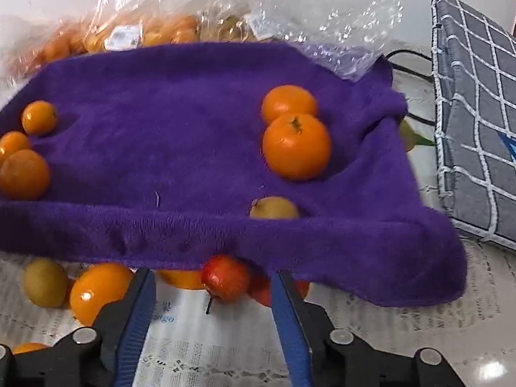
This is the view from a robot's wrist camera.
Which word should go in the gap of 'in real life, the big orange located at x=297, y=145 is ___ than the purple towel located at x=169, y=123', smaller or bigger?
[A] smaller
[B] bigger
[A]
Two boxes are each made to snugly fit one item, the purple towel located at x=169, y=123 or the big orange located at x=297, y=145. Which box is made for the big orange located at x=297, y=145, the smaller box or the bigger box?
[A] the smaller box
[B] the bigger box
[A]
